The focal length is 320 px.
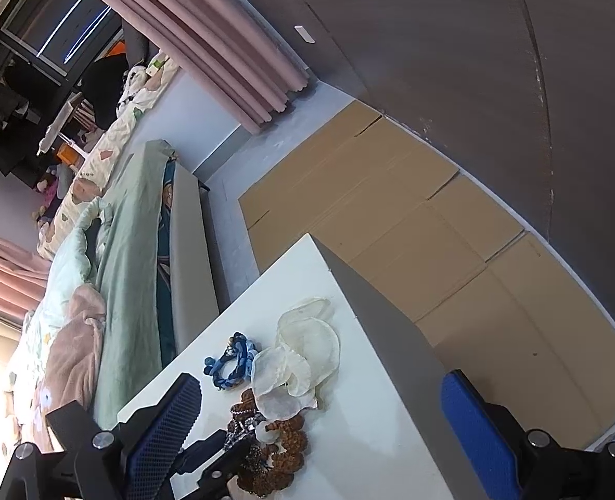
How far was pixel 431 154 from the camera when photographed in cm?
87.2

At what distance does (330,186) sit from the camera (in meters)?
1.073

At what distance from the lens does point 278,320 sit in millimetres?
272

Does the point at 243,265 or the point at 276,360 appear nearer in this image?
the point at 276,360

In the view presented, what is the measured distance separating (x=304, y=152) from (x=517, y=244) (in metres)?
0.919

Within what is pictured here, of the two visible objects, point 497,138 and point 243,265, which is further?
point 243,265

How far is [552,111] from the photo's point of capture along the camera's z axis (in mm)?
301

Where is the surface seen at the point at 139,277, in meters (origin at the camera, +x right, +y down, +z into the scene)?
(-0.437, 0.061, 0.747)

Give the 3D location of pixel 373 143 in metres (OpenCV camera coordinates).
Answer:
(0.223, -0.372, 1.050)

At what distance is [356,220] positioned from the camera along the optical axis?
928 mm

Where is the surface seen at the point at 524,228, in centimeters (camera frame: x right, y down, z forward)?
(48.9, -6.2, 60.3)

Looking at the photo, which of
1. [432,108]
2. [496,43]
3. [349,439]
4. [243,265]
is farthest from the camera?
[243,265]

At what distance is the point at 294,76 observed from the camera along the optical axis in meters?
1.430

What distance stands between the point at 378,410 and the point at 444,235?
619 millimetres

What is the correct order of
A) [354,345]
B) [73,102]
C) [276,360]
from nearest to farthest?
1. [354,345]
2. [276,360]
3. [73,102]

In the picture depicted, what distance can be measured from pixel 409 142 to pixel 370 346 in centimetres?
87.7

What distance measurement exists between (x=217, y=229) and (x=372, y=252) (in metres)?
0.816

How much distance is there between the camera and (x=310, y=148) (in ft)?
4.159

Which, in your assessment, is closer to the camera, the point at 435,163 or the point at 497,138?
the point at 497,138

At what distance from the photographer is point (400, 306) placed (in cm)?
71.1

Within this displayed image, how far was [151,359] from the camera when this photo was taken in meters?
0.590

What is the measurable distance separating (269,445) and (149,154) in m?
1.413

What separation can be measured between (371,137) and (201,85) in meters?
0.855
